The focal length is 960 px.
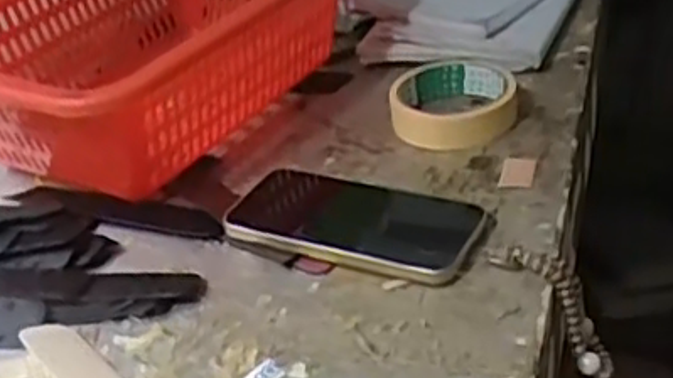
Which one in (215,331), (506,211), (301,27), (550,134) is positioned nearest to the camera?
(215,331)

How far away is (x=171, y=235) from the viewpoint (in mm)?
636

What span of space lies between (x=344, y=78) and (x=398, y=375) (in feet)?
1.182

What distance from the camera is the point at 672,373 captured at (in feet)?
4.530

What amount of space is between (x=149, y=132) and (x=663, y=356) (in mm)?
1013

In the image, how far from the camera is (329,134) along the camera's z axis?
718mm

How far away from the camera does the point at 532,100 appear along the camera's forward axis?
0.731 metres

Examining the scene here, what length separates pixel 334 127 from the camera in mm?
725

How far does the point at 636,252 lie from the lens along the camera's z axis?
5.762 ft

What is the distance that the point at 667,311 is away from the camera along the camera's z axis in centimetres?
141.7

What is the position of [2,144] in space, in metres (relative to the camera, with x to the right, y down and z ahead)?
(-0.242, -0.032, 0.701)

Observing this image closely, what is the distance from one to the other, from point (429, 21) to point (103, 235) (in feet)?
1.078

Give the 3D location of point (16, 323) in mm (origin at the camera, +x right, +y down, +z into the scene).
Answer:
(-190, 80, 570)

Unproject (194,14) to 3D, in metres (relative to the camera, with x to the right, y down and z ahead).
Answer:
(-0.131, -0.162, 0.897)

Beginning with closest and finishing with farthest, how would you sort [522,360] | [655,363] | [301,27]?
[522,360] → [301,27] → [655,363]

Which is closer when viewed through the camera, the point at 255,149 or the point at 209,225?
the point at 209,225

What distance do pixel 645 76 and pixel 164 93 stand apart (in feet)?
2.950

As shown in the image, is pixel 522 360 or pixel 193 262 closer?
pixel 522 360

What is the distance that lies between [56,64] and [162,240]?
0.783ft

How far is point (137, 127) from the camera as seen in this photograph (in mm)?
619

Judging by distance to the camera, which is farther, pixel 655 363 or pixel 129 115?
pixel 655 363

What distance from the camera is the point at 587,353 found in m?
0.551

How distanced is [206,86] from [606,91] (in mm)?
862
